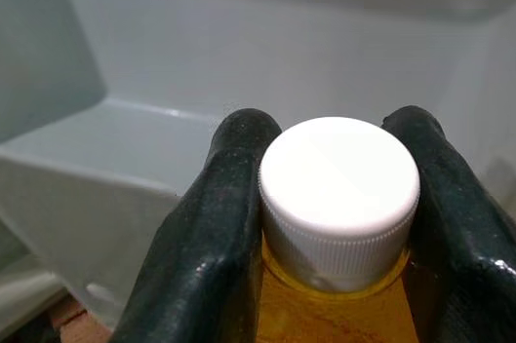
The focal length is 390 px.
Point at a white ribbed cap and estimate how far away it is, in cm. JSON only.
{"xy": [338, 186], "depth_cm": 6.5}
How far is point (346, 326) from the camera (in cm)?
7.3
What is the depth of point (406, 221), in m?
0.063
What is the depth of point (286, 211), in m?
0.062
